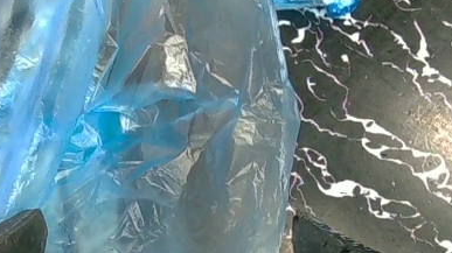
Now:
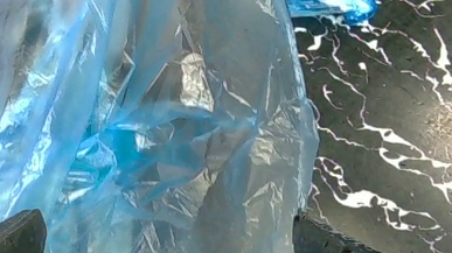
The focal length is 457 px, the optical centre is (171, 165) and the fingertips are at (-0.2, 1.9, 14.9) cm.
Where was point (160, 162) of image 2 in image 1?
[145, 143]
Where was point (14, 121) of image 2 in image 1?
[1, 104]
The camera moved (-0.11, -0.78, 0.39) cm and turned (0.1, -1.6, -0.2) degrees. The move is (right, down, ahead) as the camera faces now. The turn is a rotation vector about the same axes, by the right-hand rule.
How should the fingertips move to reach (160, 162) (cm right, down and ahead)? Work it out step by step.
Match in image 1: (145, 143)
Lens distortion: small
Corrected for the turn = (145, 143) rotated by (-0.1, 1.6, 0.2) degrees = (158, 144)
Shift in y = 144 - 162 = -18 px
Pixels from centre = 144 - 165 = -21 px
Depth = (focal length · move down - pixels from centre · move ahead) / shift = (457 · (-0.78) - (-21) · 0.39) / (-18) = (-356.46 - (-8.19)) / (-18) = -348.27 / (-18) = 19.3 cm
Right of the camera = (x - centre x) · depth / focal length = (160 - 171) · 19.3 / 457 = -0.5 cm
Down from the camera = (y - centre y) · depth / focal length = (162 - 165) · 19.3 / 457 = -0.1 cm
Offset = (right, down, depth) - fingertips = (-0.5, -0.1, 19.3) - (-0.2, 1.9, 14.9) = (-0.3, -2.0, 4.4) cm
Between the fingers? no
